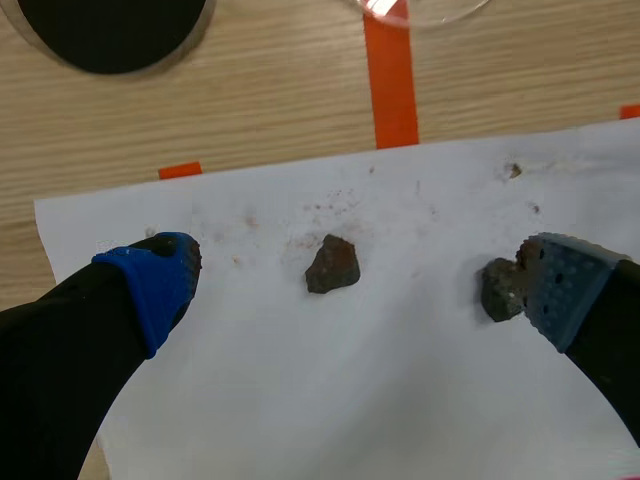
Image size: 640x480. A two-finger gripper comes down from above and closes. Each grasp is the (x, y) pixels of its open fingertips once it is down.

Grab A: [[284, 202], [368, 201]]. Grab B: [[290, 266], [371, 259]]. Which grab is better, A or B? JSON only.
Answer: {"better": "B", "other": "misses"}

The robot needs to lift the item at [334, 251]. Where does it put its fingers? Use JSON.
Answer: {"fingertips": [[281, 274], [378, 251]]}

